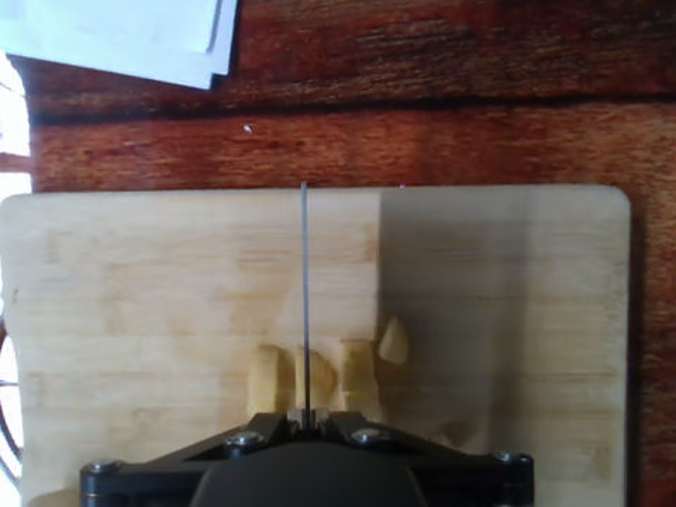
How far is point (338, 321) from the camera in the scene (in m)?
0.241

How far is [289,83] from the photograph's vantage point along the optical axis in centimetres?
24.7

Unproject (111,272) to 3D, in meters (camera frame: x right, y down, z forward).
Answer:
(-0.086, 0.007, 0.241)

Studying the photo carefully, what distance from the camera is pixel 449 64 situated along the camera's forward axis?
0.805ft

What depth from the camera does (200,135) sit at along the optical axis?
0.817ft

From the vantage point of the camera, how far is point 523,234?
238 millimetres

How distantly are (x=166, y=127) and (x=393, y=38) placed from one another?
0.311 feet

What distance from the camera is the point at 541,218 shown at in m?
0.238

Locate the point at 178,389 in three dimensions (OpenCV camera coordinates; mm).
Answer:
(-61, 52, 243)

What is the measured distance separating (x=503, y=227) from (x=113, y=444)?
0.171 meters

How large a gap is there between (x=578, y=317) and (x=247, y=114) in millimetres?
148

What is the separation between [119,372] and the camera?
0.799ft

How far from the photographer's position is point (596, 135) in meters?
0.246

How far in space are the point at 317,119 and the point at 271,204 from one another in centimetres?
4.0

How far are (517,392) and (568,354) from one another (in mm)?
24

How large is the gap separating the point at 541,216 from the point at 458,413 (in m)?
0.081

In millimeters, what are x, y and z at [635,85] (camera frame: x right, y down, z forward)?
(112, -64, 245)

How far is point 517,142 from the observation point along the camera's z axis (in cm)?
24.7
